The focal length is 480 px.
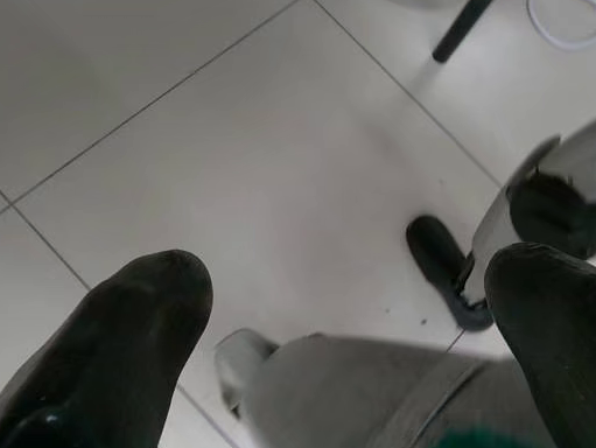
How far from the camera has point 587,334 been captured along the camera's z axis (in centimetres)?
6.8

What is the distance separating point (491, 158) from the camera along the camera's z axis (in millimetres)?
773

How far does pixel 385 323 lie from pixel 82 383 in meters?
0.66

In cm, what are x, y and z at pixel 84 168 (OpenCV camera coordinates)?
(-30.6, -7.9, 69.2)

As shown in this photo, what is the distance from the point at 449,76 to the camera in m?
0.81

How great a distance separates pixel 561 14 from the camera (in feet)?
2.89

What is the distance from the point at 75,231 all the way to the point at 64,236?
15mm

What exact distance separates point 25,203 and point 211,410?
0.38 m

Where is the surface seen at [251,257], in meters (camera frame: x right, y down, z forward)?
(-0.066, 0.047, 0.679)

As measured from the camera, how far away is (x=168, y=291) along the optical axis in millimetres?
81

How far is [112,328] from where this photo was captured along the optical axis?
0.225ft

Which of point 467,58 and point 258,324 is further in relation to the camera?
point 467,58

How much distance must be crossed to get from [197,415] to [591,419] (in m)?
0.62

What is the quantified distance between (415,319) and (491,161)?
0.960 feet

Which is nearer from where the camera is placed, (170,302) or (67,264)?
(170,302)

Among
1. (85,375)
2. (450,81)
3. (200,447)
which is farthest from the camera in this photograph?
(450,81)

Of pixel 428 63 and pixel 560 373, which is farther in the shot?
pixel 428 63

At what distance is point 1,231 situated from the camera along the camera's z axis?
0.65 m

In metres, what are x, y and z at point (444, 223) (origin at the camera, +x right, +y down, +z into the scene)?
(0.230, -0.001, 0.736)

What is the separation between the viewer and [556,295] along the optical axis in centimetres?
7.7

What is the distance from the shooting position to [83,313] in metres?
0.07

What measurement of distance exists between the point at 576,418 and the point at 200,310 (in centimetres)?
6.7

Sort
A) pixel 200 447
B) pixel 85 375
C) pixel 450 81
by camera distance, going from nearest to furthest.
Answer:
pixel 85 375
pixel 200 447
pixel 450 81
